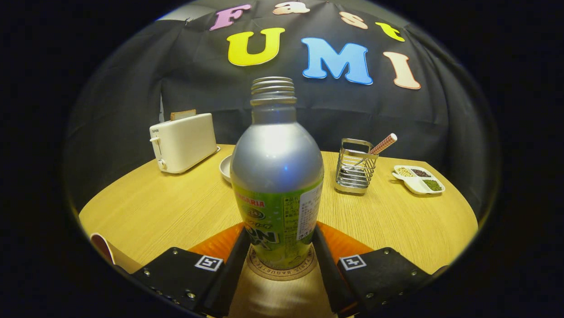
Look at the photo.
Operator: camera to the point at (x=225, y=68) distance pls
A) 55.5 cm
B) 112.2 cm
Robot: A)
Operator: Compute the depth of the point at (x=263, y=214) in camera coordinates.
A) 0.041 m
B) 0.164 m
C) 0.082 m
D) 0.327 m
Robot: C)
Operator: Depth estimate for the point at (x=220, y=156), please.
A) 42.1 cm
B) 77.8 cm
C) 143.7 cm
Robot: A)
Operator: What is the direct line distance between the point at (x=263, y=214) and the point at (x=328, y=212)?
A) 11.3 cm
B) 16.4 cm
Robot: B)
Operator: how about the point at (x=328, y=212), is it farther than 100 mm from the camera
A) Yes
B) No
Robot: A)
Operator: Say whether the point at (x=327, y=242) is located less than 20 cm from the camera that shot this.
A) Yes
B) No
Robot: A)
